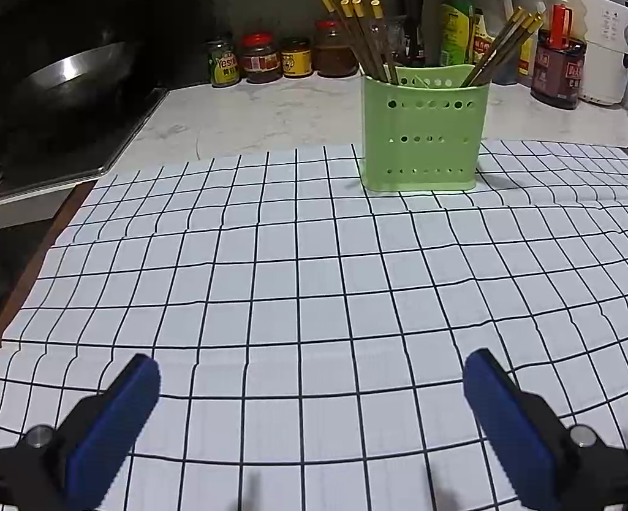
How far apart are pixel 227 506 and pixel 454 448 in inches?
5.93

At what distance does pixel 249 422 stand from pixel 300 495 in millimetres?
62

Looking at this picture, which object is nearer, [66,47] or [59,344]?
[59,344]

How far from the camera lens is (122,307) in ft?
1.053

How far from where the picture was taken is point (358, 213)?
0.398 m

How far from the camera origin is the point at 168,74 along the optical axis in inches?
31.98

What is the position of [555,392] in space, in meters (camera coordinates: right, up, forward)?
(0.182, -0.103, 0.228)

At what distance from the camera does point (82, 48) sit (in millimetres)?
707

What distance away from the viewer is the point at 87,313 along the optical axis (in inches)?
12.34

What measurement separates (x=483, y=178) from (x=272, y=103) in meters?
0.429

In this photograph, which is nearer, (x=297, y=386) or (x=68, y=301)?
(x=297, y=386)

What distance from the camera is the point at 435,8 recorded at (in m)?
0.709

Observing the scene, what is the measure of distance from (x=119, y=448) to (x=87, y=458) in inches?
0.61

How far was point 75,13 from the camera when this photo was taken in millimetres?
635

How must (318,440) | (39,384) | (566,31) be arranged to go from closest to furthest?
(318,440) < (39,384) < (566,31)

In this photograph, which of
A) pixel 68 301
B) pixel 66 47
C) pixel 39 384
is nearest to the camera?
pixel 39 384

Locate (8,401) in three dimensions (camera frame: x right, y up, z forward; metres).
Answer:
(-0.273, -0.132, 0.237)

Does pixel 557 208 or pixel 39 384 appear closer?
pixel 39 384

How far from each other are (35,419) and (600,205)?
2.157ft

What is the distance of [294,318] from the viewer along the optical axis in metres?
0.303

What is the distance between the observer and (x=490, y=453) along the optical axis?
20.6cm

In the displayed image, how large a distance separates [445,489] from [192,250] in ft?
1.018

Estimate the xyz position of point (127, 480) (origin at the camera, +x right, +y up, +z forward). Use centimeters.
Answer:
(-12.7, -15.4, 20.1)
